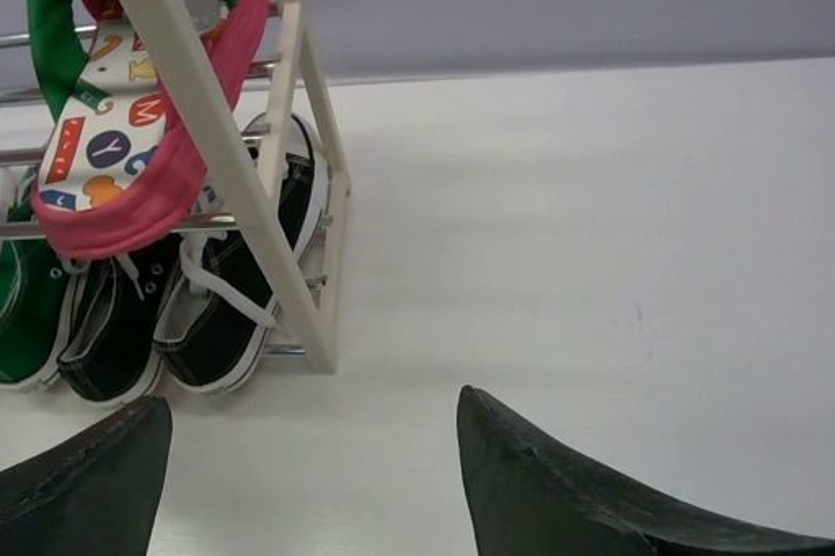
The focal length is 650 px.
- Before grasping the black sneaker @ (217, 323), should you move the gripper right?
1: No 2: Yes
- 1
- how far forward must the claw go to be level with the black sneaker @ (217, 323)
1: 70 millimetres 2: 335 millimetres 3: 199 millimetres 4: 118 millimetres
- 3
